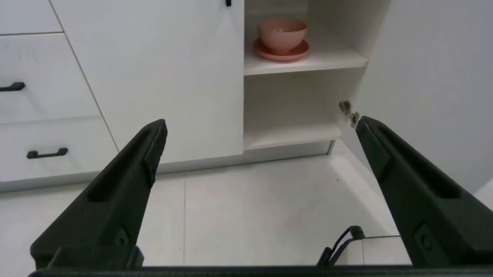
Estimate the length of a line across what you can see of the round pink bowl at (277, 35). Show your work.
Real size ≈ 12.8 cm
Edge pixels: (259, 35), (304, 35)
Size in the image = 304 - 259 = 45 px
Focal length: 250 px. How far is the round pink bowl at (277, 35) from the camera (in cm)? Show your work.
Depth = focal length · real size / size in the image = 250 · 12.8 / 45 = 71.1 cm
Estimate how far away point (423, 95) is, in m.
0.586
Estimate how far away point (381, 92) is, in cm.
70.8
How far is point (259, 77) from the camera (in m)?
1.132
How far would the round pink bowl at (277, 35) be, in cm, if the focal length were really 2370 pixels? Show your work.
Depth = focal length · real size / size in the image = 2370 · 12.8 / 45 = 674.1 cm
